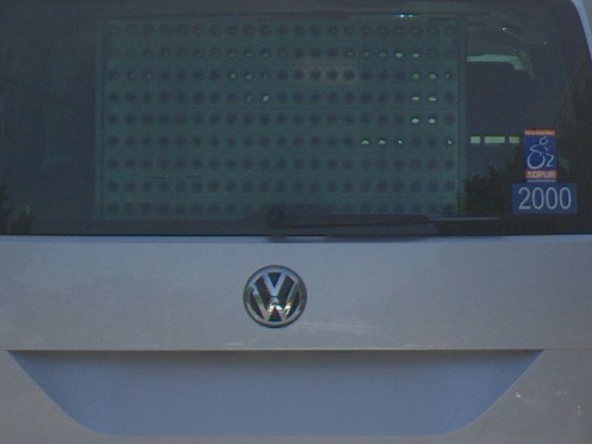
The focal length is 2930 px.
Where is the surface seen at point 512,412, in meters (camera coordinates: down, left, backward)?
(0.42, -0.48, -6.43)

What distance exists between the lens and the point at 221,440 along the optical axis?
6.48m

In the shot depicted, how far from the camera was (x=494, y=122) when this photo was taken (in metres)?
6.46

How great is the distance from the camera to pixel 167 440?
20.8 ft

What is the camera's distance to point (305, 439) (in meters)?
6.49

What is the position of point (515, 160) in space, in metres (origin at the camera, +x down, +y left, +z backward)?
(-0.14, -0.48, -6.43)

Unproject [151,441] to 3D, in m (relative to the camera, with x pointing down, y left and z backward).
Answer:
(0.48, 0.32, -6.47)

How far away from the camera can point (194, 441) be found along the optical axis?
6494 mm

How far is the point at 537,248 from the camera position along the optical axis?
21.1 ft

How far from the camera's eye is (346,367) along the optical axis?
22.0 feet

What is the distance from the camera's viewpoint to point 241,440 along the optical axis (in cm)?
653

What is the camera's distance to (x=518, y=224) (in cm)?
648
